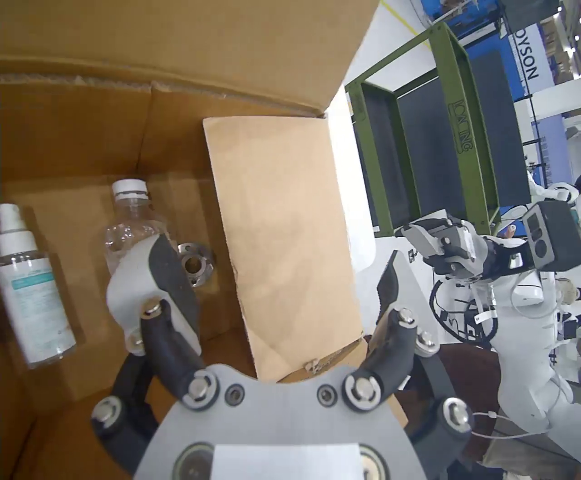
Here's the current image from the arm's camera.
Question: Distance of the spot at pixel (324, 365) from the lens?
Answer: 19.7 centimeters

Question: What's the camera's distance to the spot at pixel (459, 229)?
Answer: 26.7 centimeters

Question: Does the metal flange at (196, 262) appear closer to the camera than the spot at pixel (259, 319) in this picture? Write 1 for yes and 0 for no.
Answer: 0

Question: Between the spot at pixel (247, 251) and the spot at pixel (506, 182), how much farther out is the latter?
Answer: 75.1 centimeters

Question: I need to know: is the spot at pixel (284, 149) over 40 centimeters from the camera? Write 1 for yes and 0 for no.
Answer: 0

